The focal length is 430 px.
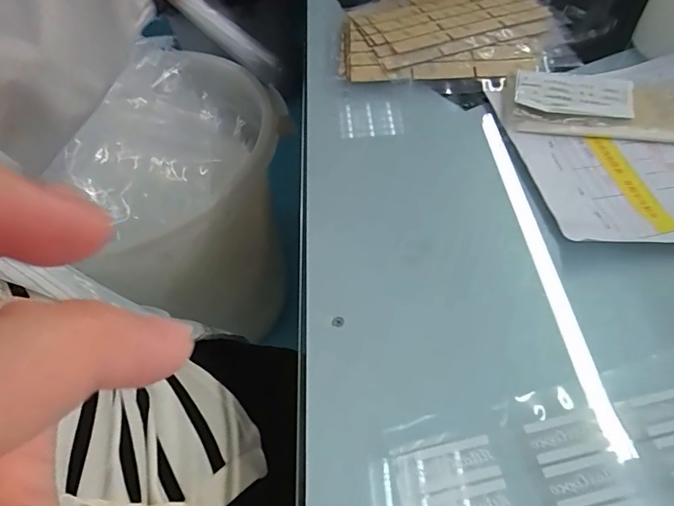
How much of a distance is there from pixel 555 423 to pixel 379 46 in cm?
37.7

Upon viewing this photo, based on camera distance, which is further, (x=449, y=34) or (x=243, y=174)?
(x=243, y=174)

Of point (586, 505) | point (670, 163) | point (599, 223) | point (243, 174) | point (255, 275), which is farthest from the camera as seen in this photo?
point (255, 275)

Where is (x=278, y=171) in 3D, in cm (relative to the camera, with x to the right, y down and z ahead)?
(-12.2, -16.8, 89.6)

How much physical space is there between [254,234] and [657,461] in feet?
2.971

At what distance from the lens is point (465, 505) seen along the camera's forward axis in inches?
8.49

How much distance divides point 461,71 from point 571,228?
0.663 feet

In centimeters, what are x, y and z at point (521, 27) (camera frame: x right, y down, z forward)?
(19.0, -23.2, 43.9)

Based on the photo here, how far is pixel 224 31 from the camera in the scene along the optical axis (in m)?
0.505

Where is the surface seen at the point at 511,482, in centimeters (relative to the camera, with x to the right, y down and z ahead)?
(8.9, 11.8, 21.9)

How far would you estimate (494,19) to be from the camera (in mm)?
457

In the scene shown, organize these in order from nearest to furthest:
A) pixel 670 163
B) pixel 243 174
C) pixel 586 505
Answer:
pixel 586 505
pixel 670 163
pixel 243 174

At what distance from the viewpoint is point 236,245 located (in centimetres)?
106.0

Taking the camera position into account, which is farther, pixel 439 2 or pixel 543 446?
pixel 439 2

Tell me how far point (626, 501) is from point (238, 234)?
0.923 m

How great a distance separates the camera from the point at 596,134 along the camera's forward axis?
1.188 ft

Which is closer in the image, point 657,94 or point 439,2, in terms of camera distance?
point 657,94

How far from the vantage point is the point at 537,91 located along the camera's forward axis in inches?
14.85

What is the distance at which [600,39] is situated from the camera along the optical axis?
2.055 ft

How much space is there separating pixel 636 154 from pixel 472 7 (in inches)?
9.70

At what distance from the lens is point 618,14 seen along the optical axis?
57.9 cm

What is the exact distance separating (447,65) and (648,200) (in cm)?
22.0

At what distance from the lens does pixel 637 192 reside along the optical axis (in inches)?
12.84
